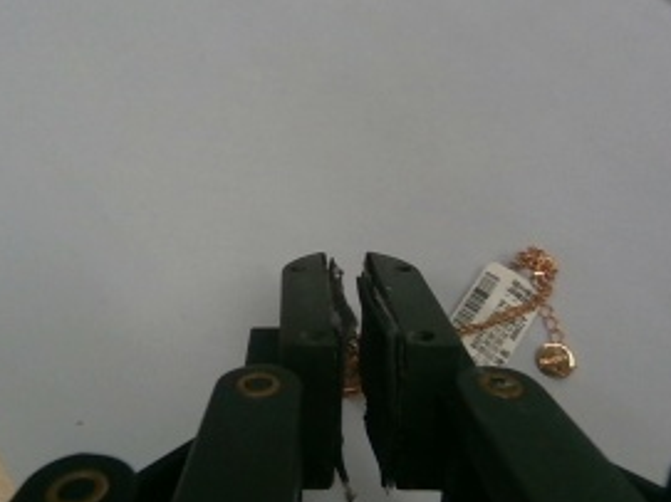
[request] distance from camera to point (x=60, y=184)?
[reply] 0.135 metres
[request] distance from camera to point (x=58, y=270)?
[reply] 0.126 metres
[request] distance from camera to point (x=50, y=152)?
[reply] 0.138 metres
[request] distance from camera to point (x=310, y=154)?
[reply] 0.139 metres
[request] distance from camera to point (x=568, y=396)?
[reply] 0.118 metres
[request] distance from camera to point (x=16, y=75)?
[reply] 0.147 metres
